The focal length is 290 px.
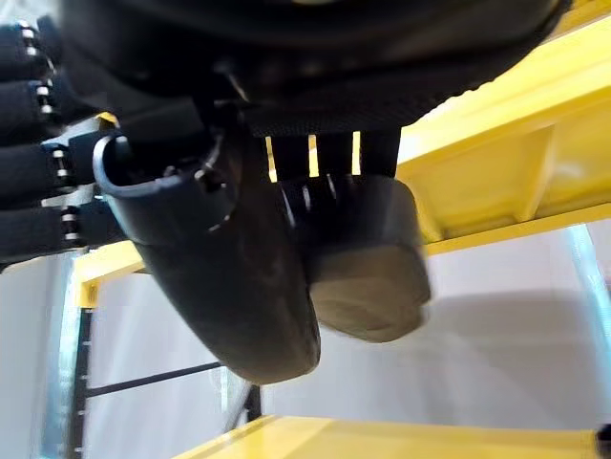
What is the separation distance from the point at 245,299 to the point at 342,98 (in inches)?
2.04

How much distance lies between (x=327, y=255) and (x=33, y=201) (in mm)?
127

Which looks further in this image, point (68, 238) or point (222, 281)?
point (68, 238)

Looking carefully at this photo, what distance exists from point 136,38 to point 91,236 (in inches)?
3.75

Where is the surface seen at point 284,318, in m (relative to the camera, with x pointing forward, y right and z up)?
(0.082, -0.006, -0.023)

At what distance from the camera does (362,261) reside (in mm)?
87

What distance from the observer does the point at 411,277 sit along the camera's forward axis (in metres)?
0.10

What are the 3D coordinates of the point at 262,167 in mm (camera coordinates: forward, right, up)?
(67, -10, 17)

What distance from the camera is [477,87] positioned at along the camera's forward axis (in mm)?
54

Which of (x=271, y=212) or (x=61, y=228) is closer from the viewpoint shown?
(x=271, y=212)

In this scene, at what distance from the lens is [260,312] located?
0.255 ft

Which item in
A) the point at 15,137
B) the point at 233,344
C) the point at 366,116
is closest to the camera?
the point at 366,116

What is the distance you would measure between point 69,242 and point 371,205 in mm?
122

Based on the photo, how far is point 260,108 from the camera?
0.06 meters

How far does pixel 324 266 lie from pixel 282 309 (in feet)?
0.06

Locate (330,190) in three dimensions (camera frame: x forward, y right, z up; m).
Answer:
(0.098, 0.009, 0.017)

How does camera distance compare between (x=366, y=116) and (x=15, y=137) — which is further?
(x=15, y=137)

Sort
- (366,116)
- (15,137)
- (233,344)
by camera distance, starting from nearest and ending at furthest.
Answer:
(366,116)
(233,344)
(15,137)

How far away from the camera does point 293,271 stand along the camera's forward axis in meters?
0.08

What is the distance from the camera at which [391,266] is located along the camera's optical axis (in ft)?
0.29

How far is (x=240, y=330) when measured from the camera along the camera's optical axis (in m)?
0.08

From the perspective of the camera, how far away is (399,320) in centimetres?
11.5
